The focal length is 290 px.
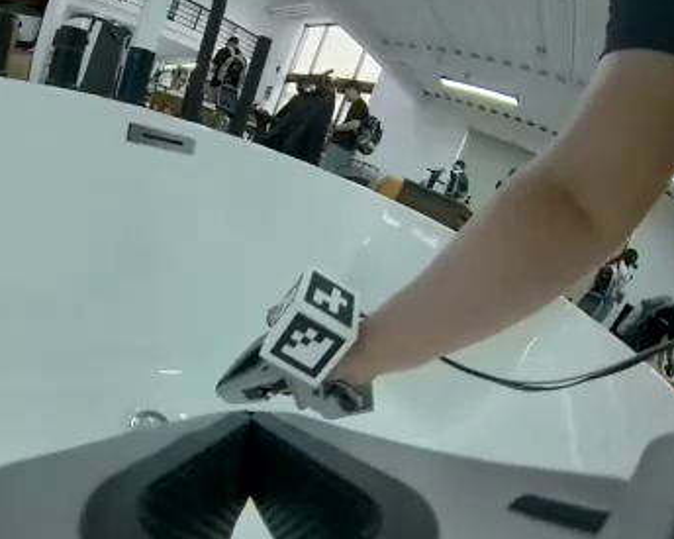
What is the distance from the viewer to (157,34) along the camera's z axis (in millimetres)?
1817

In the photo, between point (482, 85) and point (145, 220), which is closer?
point (145, 220)

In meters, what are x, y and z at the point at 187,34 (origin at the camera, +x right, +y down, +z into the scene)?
(-3.007, -5.441, 5.024)

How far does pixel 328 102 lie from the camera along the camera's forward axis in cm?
147.8

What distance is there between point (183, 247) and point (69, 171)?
8.33 inches

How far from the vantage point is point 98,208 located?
30.1 cm

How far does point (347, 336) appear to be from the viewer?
0.285 meters

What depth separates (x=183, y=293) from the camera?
0.458m

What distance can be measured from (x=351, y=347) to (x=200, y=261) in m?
0.306

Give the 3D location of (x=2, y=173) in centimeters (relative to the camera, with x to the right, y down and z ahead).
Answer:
(-36.5, -11.5, 18.6)

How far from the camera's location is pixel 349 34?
3.397 m

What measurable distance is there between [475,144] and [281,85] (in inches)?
149.59

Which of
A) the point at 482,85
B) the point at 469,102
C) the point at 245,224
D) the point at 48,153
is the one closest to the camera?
the point at 48,153

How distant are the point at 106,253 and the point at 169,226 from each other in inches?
4.14

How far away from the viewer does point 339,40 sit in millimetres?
5014

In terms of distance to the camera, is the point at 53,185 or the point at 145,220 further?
the point at 145,220

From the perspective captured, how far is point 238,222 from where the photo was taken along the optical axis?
50.1 centimetres

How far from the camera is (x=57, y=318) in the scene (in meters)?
0.297

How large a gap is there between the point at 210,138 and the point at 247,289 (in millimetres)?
302

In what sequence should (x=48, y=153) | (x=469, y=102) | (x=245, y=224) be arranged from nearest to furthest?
1. (x=48, y=153)
2. (x=245, y=224)
3. (x=469, y=102)

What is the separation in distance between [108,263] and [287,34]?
6.919 metres

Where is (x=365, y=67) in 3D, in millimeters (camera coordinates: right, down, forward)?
(721, -3758, 5098)
